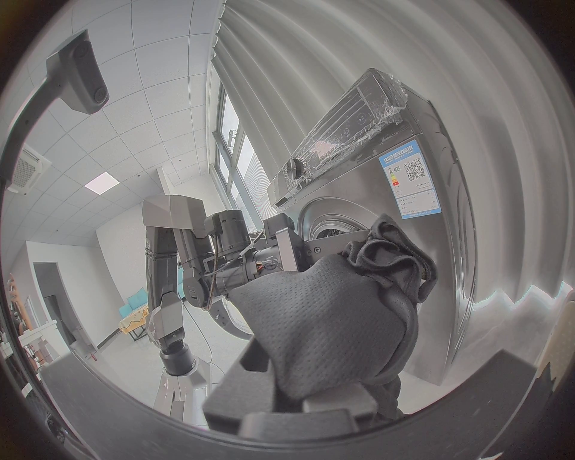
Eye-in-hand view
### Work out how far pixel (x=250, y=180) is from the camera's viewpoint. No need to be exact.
Looking through the camera, pixel (x=250, y=180) is about 257 cm away.

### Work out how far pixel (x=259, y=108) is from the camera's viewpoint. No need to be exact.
Looking through the camera, pixel (x=259, y=108) is about 100 cm away.

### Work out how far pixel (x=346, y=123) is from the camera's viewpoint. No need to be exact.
Looking through the camera, pixel (x=346, y=123) is about 22 cm away.

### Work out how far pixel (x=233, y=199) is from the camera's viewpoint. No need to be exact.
Looking through the camera, pixel (x=233, y=199) is about 388 cm away.

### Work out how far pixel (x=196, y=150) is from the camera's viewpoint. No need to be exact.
Looking through the camera, pixel (x=196, y=150) is about 286 cm away.

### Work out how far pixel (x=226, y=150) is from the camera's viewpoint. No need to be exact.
Looking through the camera, pixel (x=226, y=150) is about 265 cm away.

